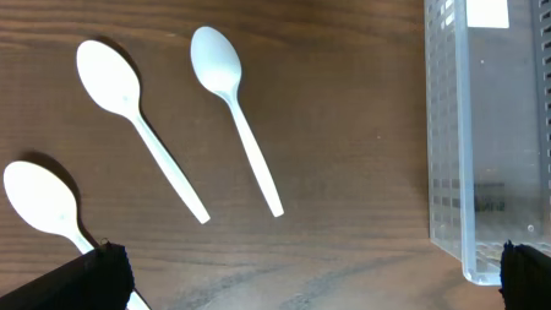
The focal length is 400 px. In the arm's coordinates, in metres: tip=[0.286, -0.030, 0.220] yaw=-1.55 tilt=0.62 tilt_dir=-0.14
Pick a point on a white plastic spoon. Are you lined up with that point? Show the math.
White plastic spoon: at (41, 194)
Where the gripper would land if lowered straight down: (277, 210)
Gap right in the image ≈ -0.178 m
Gap up in the image ≈ 0.012 m
Image right, in the arm's axes = (cos(yaw), sin(yaw)) = (cos(-1.55), sin(-1.55)) = (0.021, -1.000)
Image up, in the arm's axes = (-sin(yaw), cos(yaw)) = (1.000, 0.021)
Move = gap right × image right + gap up × image up = -0.178 × (0.021, -1.000) + 0.012 × (1.000, 0.021) = (0.008, 0.178) m
New position = tip + move = (0.286, -0.030) + (0.008, 0.178) = (0.294, 0.148) m
Distance to move = √(0.008² + 0.178²) = 0.178 m
Lined up (within 0.02 m)? 0.178 ≥ 0.02, so no
